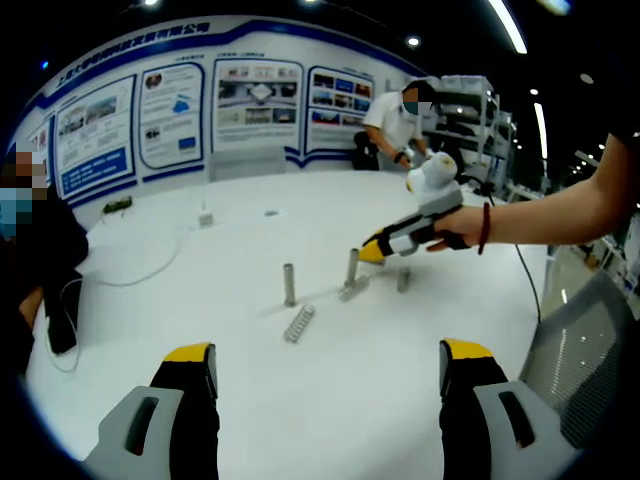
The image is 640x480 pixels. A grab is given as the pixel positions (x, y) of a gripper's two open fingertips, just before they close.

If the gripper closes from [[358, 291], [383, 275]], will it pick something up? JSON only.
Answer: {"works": false, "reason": "misses"}

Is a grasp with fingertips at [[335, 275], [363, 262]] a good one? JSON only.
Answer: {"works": true}

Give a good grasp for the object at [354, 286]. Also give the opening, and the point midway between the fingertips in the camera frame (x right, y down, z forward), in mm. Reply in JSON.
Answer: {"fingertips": [[340, 277], [366, 265]], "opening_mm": 51, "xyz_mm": [41, 36, 288]}

